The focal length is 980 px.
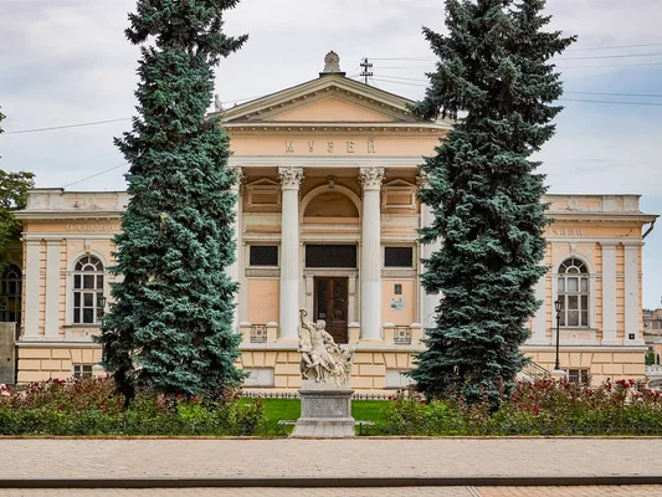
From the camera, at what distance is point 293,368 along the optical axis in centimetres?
3499

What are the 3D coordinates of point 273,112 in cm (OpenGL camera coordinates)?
(-211, 501, -3618)

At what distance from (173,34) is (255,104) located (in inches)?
518

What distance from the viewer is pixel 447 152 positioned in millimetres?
23606

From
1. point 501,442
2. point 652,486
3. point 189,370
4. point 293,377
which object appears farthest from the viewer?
point 293,377

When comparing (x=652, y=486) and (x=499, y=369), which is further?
(x=499, y=369)

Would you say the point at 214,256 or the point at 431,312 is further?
the point at 431,312

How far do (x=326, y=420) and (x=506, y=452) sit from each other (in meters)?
4.80

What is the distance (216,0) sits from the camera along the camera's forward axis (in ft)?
76.7

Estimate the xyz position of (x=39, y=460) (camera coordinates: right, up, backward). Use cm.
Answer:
(-437, -317, -1469)

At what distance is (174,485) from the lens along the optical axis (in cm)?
1294

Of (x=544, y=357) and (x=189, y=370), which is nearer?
(x=189, y=370)

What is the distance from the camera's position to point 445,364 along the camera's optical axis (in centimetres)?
2261

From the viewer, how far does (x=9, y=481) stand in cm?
1286

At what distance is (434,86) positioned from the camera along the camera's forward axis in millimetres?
24199

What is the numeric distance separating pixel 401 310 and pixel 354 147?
7.09 metres

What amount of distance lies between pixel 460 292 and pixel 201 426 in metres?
7.34

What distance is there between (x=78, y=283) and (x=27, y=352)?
3324mm

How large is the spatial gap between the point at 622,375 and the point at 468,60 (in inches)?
762

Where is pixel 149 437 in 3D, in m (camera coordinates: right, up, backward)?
(-3.27, -3.42, -17.69)

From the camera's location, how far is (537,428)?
19.0 m

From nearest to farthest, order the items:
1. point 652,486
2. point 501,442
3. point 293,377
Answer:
point 652,486
point 501,442
point 293,377

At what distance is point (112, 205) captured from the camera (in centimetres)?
3952
